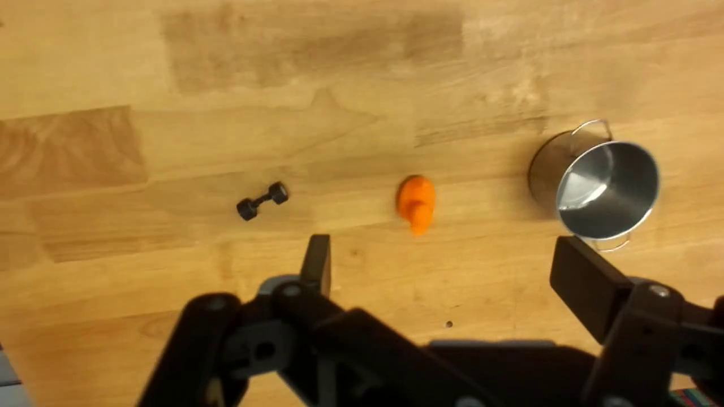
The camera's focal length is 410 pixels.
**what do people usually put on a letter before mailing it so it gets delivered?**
a postage stamp and an address

**point x=370, y=369 further from lens than point x=511, y=258
Yes or no?**
no

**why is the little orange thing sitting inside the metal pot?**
it isn't, it's on the wooden surface

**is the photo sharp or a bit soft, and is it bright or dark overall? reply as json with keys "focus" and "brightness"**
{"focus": "a bit soft", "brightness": "bright"}

**How far does the small black dumbbell @ x=263, y=202 lie from the point of view of this shot?**
17.0 in

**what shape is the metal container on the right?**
it's a round, open cylinder like a small bucket or pot.

